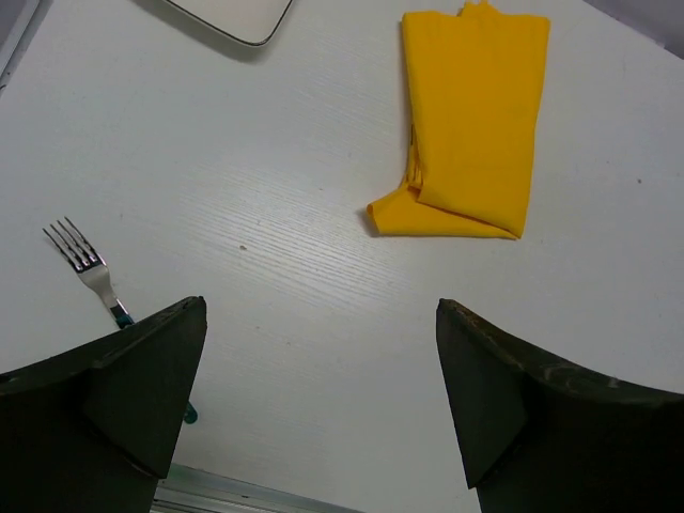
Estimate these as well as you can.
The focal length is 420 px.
Which object has the greater depth, the spot at pixel (599, 83) or the spot at pixel (490, 297)? The spot at pixel (599, 83)
Say how far the spot at pixel (594, 321) is from the spot at pixel (490, 297). Use inches. Approx. 5.9 inches
Of the two, the spot at pixel (594, 321) and the spot at pixel (16, 364), which one is farther back? The spot at pixel (594, 321)
From the viewpoint of this shot, is the spot at pixel (511, 71) under 40 inches away? Yes
quick q: the spot at pixel (533, 37) under 50 inches from the cam? Yes
Tell me how far into the scene the spot at pixel (615, 342) sits, measured from the camera. Use inches. Approx. 20.2 inches
Q: distance between the spot at pixel (511, 71) and the spot at pixel (533, 37) in inches? Approx. 2.0 inches
